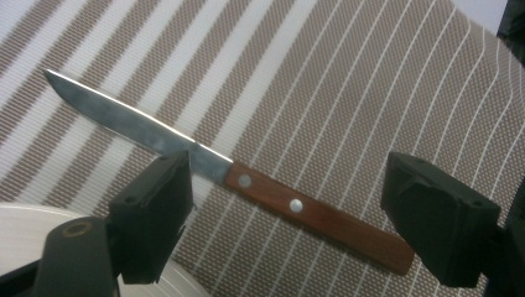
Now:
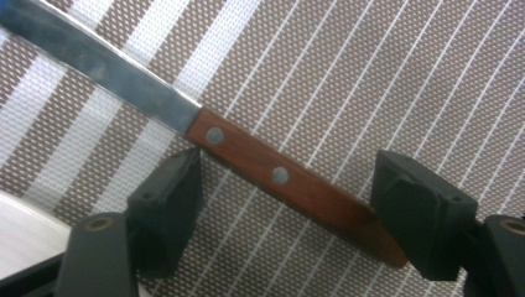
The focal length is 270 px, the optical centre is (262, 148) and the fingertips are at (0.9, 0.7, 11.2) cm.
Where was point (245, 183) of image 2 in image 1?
[268, 217]
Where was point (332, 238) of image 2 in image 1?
[342, 258]
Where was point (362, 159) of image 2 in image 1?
[357, 191]
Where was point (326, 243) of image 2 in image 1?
[338, 262]
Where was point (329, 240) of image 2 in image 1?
[341, 260]
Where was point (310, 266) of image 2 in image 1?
[327, 284]
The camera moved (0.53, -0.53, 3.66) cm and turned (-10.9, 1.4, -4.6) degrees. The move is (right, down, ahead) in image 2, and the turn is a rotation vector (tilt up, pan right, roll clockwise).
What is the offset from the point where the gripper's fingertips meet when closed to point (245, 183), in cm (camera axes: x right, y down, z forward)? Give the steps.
Match in image 1: (268, 217)
Lens distortion: small
With the camera's turn undone = (268, 217) rotated by (10.9, -1.4, 4.6) degrees = (258, 164)
Disparity in y = 164 - 183 = -19 px
Pixels from centre = 164 - 148 = 16 px
Depth = (focal length · move down - pixels from centre · move ahead) / disparity = (270 · (-0.53) - 16 · 3.66) / (-19) = (-143.1 - 58.56) / (-19) = -201.66 / (-19) = 10.6 cm
Right of the camera = (x - centre x) · depth / focal length = (245 - 262) · 10.6 / 270 = -0.7 cm
Down from the camera = (y - centre y) · depth / focal length = (183 - 148) · 10.6 / 270 = 1.4 cm
Offset = (right, down, depth) - fingertips = (-0.7, 1.4, 10.6) - (0.9, 0.7, 11.2) = (-1.6, 0.7, -0.6) cm
Would the fingertips close on that exact spot? yes
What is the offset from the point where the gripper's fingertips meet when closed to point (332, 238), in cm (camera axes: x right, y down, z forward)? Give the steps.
Match in image 1: (342, 258)
Lens distortion: small
With the camera's turn undone = (342, 258) rotated by (10.9, -1.4, 4.6) degrees = (324, 207)
Disparity in y = 207 - 238 = -31 px
Pixels from centre = 207 - 148 = 59 px
Depth = (focal length · move down - pixels from centre · move ahead) / disparity = (270 · (-0.53) - 59 · 3.66) / (-31) = (-143.1 - 215.94) / (-31) = -359.04 / (-31) = 11.6 cm
Right of the camera = (x - centre x) · depth / focal length = (332 - 262) · 11.6 / 270 = 3.0 cm
Down from the camera = (y - centre y) · depth / focal length = (238 - 148) · 11.6 / 270 = 3.9 cm
Offset = (right, down, depth) - fingertips = (3.0, 3.9, 11.6) - (0.9, 0.7, 11.2) = (2.1, 3.2, 0.4) cm
Would the fingertips close on that exact spot? no
